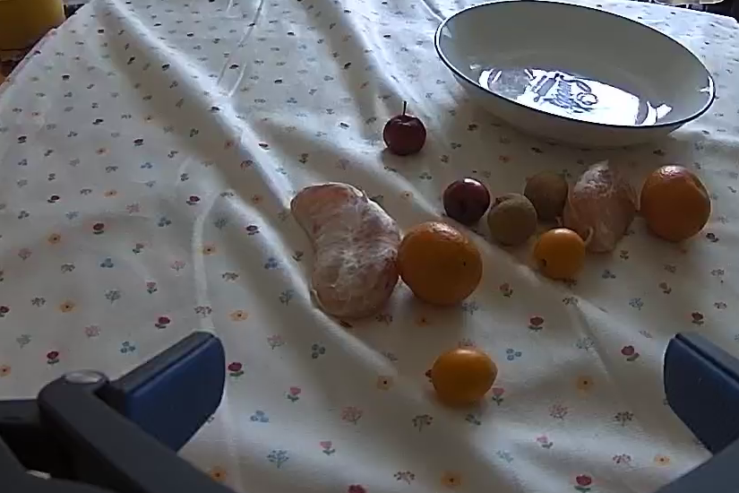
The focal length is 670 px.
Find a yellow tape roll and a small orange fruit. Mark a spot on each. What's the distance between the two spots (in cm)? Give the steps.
Yellow tape roll: pixel (24, 4), depth ≈ 49.1 cm
Small orange fruit: pixel (437, 259), depth ≈ 29.5 cm
Offset in the image plane ≈ 41.7 cm
Depth offset = 49.1 − 29.5 = 19.6 cm
Total distance = √(offset in the image plane² + depth offset²) = √(41.7² + 19.6²) = 46.1 cm
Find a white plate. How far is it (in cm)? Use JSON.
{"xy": [587, 76], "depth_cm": 51.8}
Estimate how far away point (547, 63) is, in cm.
52.4
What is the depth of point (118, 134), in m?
0.401
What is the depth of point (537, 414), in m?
0.265
